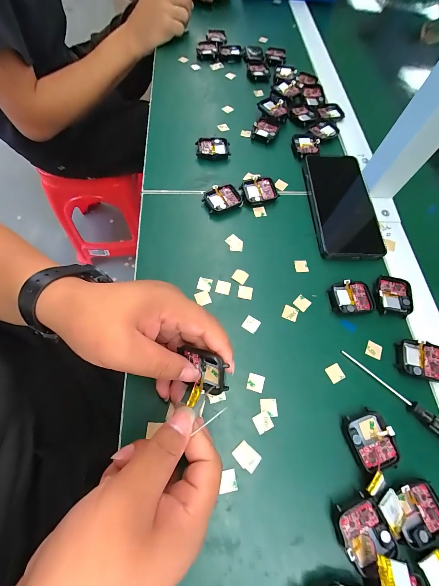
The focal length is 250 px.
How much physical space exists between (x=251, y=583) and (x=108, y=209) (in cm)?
130.9

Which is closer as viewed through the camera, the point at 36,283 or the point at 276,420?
the point at 36,283

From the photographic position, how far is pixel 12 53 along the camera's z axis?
1.282 feet

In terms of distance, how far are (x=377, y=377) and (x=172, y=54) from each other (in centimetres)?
61.2

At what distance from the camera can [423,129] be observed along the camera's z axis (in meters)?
0.261

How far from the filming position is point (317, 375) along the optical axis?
0.251 m

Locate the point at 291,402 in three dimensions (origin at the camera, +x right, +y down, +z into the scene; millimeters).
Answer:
(68, 104, 239)

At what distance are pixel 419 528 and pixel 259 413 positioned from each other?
0.145 meters

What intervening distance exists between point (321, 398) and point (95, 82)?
0.679 meters

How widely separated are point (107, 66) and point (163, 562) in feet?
2.288

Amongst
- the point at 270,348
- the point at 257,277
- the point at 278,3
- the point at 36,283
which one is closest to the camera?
the point at 36,283

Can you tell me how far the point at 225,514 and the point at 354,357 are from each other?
182 millimetres

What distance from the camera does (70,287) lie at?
20.2 cm

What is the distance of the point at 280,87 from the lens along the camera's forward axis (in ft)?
1.347

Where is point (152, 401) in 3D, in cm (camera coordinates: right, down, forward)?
(-7.0, 11.2, 26.1)

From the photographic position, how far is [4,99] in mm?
439

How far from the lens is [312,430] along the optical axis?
0.230 m

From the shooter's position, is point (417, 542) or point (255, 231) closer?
point (417, 542)

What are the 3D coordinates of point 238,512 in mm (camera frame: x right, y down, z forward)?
(16, 176, 203)

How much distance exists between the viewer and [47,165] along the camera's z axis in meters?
0.648

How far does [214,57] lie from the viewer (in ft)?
1.521

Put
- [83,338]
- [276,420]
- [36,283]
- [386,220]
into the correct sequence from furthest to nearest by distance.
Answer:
[386,220] → [276,420] → [36,283] → [83,338]

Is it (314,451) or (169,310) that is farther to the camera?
(314,451)
